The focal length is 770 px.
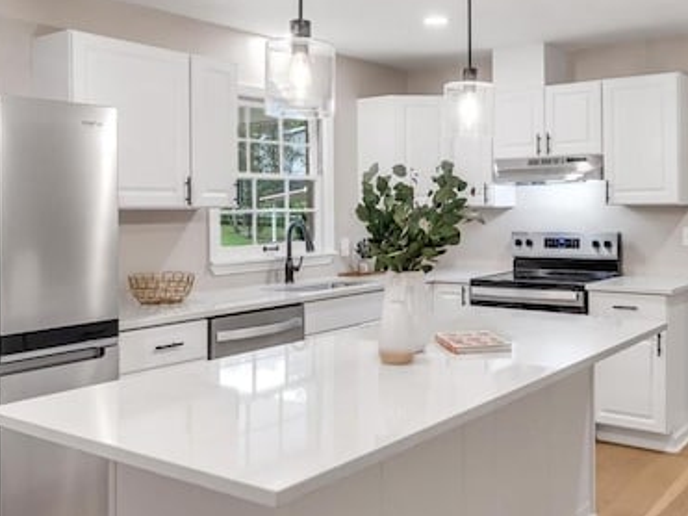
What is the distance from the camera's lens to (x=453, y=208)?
2210mm

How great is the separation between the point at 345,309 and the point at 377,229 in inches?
81.1

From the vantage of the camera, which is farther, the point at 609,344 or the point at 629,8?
the point at 629,8

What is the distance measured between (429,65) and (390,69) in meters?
0.30

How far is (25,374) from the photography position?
9.27 feet

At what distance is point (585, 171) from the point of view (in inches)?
179

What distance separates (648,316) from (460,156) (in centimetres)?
166

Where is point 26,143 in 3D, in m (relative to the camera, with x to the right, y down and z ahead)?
(-1.09, -0.40, 2.78)

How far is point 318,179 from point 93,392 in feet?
10.6

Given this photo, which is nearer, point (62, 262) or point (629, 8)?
point (62, 262)

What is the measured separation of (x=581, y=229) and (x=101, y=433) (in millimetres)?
3924

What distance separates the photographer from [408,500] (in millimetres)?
2088

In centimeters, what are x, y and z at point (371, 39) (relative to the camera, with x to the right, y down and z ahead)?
(18, -135, 472)

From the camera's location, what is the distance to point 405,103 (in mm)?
5117

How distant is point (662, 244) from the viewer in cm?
462

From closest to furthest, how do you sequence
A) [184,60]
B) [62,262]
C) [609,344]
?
[609,344]
[62,262]
[184,60]

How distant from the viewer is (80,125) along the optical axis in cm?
293

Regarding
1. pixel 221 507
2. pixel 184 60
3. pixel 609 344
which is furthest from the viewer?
pixel 184 60

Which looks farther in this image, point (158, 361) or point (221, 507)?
point (158, 361)

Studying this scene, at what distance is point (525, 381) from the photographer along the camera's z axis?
78.9 inches

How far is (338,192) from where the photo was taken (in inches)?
206

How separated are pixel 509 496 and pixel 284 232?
2.76m

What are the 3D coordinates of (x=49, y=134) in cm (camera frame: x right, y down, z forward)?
(-104, -44, 284)
